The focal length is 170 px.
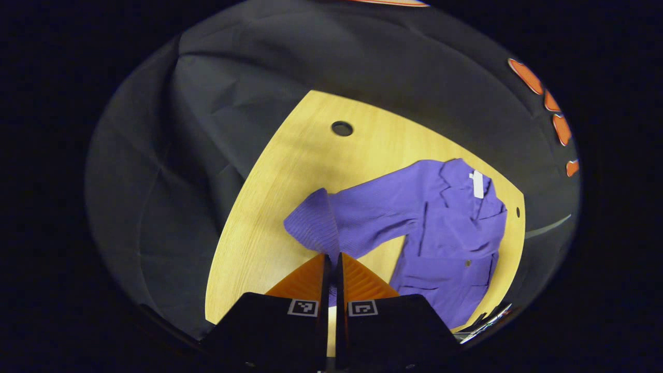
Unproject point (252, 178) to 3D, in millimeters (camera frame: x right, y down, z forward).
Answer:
(-152, -22, 289)

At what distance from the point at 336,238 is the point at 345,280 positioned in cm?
5.6

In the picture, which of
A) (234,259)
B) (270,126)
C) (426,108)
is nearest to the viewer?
(234,259)

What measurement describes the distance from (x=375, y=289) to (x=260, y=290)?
228 millimetres

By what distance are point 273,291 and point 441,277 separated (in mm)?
365

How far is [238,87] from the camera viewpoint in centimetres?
36.4

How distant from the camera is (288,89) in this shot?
42.6 centimetres

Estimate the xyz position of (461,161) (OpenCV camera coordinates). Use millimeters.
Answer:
(399, -96, 391)

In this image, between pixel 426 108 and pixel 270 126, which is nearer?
pixel 426 108

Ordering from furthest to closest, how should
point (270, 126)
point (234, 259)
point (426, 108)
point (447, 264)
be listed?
point (270, 126) → point (426, 108) → point (447, 264) → point (234, 259)

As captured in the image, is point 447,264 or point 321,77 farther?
point 321,77

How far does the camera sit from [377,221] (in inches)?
11.29

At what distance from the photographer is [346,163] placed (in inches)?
13.24

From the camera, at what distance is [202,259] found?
503mm

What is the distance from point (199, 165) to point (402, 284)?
2.555ft

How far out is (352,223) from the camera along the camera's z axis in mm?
279

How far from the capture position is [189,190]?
45.6cm

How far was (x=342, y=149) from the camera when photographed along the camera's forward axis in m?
0.349

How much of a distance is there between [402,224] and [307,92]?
499 mm

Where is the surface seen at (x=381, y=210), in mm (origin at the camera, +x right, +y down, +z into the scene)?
(92, 47, 300)

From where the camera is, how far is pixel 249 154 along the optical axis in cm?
61.8

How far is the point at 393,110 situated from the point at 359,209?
355mm

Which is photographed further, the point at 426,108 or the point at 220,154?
the point at 220,154
